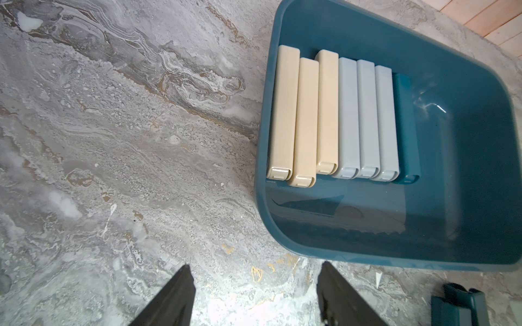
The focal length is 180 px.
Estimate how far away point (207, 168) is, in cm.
20.7
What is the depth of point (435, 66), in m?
0.240
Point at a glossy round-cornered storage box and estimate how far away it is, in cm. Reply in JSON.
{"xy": [451, 183], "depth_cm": 27.9}
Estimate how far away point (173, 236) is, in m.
0.189
